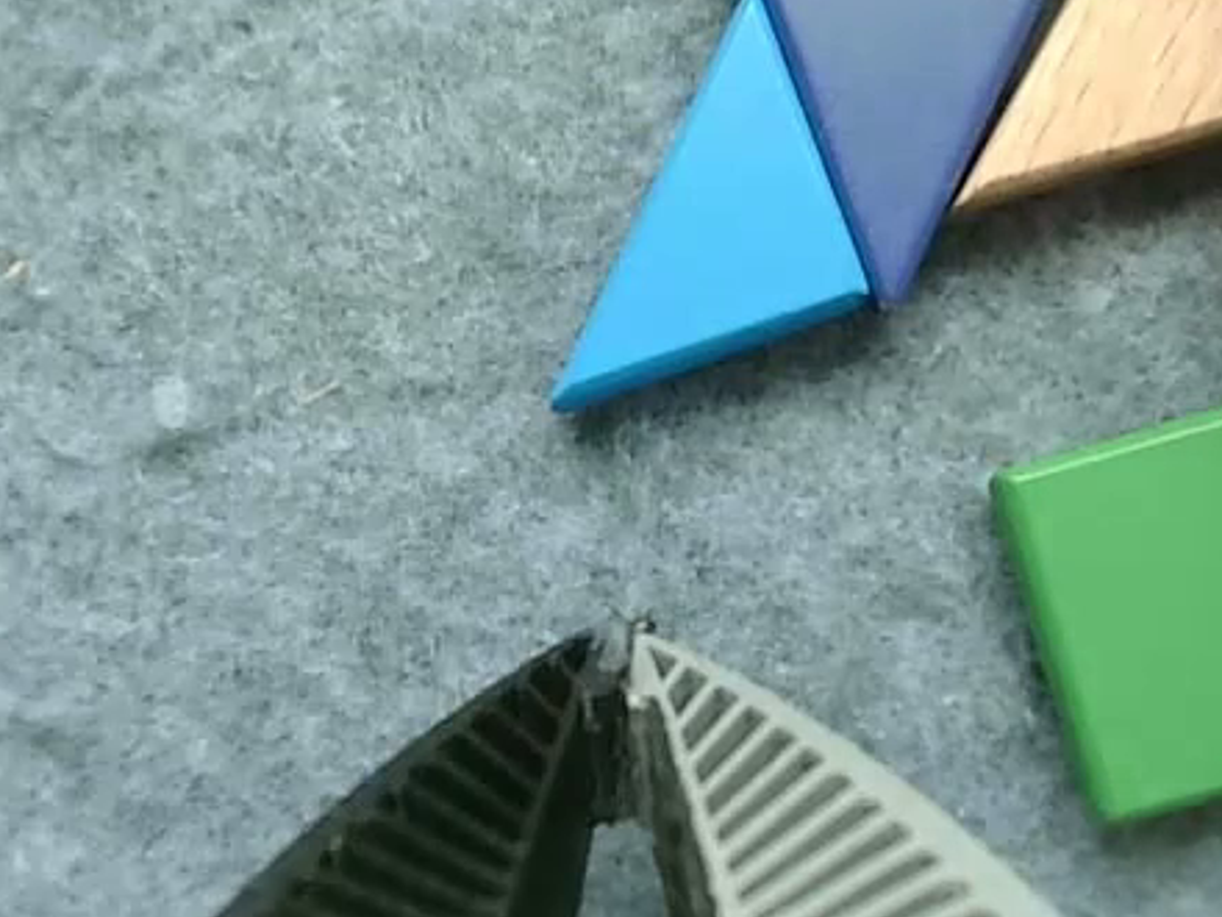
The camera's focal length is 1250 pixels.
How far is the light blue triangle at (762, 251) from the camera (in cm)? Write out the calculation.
Actual size ≈ 2.4 cm
Edges: (646, 194), (863, 300)
Apparent size = sqrt((863 - 646)^2 + (300 - 194)^2) = 242 px
Depth = focal length * actual size / apparent size = 1250 * 2.4 / 242 = 12.4 cm
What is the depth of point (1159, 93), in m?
0.12
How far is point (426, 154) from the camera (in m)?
0.14
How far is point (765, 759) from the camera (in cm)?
10.4
